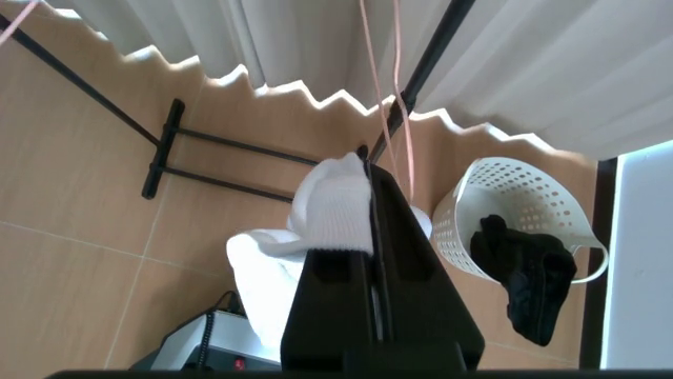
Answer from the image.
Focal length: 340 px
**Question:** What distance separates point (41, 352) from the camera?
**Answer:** Maybe 114.4 cm.

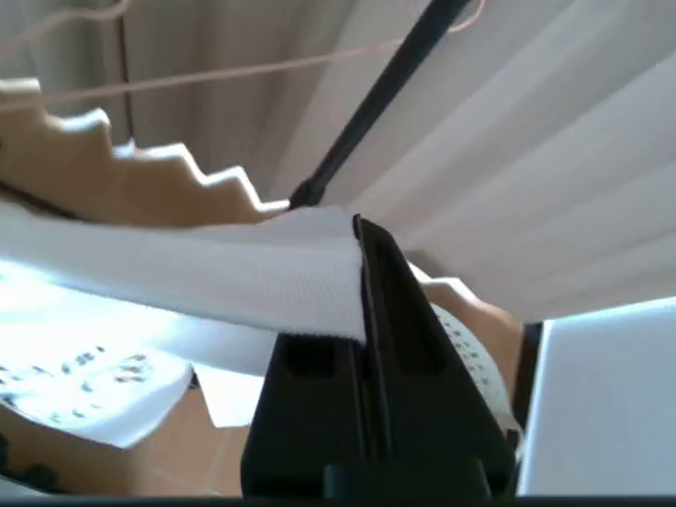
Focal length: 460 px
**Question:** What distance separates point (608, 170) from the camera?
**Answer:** Maybe 85.8 cm.

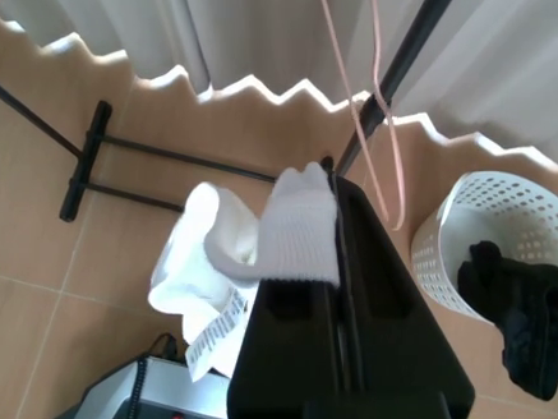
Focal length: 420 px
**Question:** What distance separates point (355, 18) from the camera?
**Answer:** Maybe 91.7 cm.

